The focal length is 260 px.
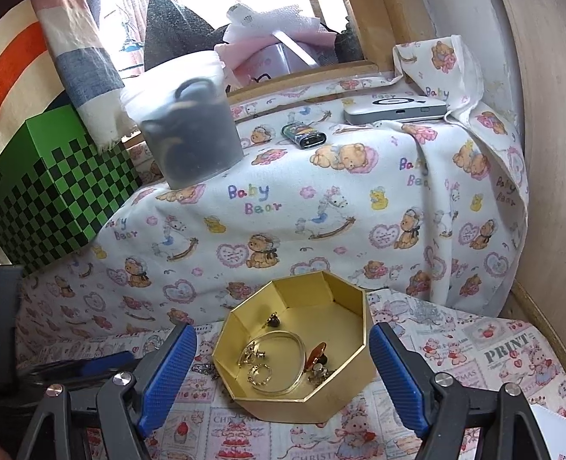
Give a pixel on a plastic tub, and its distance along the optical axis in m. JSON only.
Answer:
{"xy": [194, 137], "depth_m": 0.195}

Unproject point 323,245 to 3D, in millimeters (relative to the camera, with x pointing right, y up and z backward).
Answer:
(35, -13, -223)

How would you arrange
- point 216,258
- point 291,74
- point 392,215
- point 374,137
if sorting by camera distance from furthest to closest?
1. point 291,74
2. point 216,258
3. point 392,215
4. point 374,137

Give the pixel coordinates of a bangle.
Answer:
(279,364)

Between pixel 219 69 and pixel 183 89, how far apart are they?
0.040 m

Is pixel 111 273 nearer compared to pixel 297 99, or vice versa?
pixel 111 273

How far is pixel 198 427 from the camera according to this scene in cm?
16.3

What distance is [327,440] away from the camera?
0.432 ft

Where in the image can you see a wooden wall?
(562, 223)

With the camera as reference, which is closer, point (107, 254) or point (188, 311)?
point (107, 254)

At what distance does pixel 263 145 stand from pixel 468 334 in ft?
0.880

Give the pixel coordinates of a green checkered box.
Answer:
[56,193]

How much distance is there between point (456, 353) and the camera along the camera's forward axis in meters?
0.170

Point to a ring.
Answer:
(260, 373)

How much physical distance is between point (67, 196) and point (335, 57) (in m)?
0.400

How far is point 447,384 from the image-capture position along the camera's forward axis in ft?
0.198

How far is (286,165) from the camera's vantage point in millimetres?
190

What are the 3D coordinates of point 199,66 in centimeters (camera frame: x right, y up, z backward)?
(-6.5, 13.0, -17.1)

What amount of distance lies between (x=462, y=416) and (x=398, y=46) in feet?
1.090

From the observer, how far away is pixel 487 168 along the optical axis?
0.178 m

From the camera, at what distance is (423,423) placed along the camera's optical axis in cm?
5.1

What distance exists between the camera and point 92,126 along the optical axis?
0.643 ft

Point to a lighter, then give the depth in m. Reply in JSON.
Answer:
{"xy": [305, 135], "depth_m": 0.202}
